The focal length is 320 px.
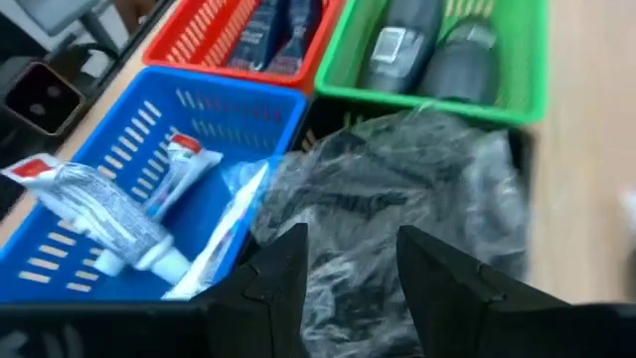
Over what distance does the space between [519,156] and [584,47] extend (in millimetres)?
162

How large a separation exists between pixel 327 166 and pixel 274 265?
7.3 centimetres

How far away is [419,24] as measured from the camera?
8.32 inches

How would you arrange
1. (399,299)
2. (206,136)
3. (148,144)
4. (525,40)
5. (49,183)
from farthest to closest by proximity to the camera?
(206,136)
(148,144)
(525,40)
(49,183)
(399,299)

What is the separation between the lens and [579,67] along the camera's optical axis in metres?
0.23

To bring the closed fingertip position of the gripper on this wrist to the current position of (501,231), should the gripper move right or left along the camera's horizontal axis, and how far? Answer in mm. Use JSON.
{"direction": "right", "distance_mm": 56}

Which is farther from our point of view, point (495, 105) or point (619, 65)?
point (619, 65)

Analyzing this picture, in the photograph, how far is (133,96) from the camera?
19.4 centimetres

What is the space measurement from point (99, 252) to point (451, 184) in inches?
7.79

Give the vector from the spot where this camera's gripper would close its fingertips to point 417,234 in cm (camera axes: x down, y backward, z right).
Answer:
(-0.3, 1.7, 1.7)

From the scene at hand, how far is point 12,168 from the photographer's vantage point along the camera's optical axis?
0.467ft

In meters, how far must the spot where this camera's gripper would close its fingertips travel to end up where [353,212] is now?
0.02

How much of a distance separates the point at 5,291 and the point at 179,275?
0.07 metres

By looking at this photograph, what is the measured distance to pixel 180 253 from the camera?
0.606 feet

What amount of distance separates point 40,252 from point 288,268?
16.3 centimetres

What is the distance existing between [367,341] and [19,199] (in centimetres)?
27.6

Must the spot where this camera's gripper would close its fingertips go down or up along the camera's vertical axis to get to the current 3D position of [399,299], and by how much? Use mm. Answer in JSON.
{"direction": "down", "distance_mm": 27}

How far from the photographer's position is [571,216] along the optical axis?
179mm

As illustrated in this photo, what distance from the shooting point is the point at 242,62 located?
0.25 metres

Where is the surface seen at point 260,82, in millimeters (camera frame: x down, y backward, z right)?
(-55, -183, -34)

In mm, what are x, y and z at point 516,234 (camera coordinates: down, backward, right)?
(20, -117, 72)

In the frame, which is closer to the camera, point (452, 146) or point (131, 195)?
point (452, 146)

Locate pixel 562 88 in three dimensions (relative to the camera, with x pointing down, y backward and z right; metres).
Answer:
(-0.063, -0.218, 0.167)

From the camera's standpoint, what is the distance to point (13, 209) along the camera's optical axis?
9.27 inches

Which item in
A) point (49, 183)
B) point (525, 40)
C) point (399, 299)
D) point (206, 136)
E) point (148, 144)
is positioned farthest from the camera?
point (206, 136)

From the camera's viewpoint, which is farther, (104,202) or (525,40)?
(525,40)

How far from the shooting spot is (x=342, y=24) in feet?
0.63
